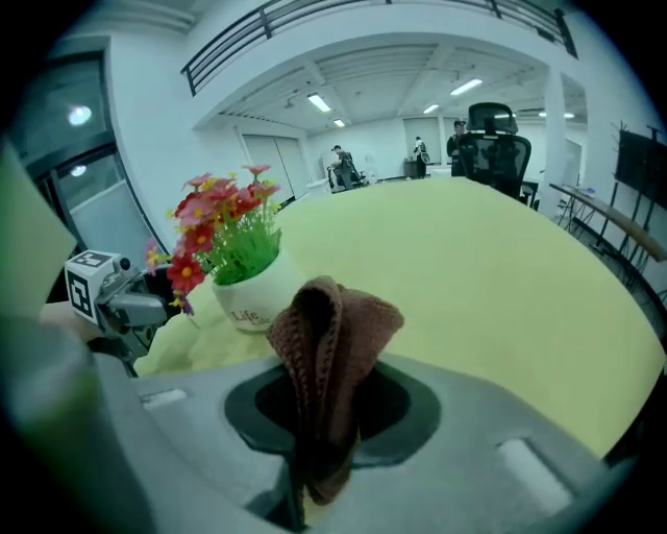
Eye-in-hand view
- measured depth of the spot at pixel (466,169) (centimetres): 83
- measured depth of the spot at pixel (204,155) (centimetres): 183
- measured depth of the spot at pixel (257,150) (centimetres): 317
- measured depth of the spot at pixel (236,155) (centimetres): 245
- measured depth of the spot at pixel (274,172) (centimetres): 386
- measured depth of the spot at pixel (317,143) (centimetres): 545
